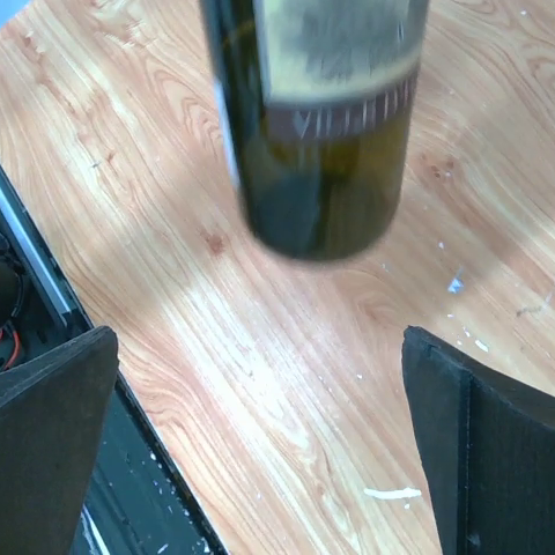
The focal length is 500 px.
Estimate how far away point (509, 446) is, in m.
0.081
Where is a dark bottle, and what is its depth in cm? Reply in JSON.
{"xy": [315, 58], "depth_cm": 14.0}
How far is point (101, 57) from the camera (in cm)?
45.3
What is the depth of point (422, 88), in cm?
36.3
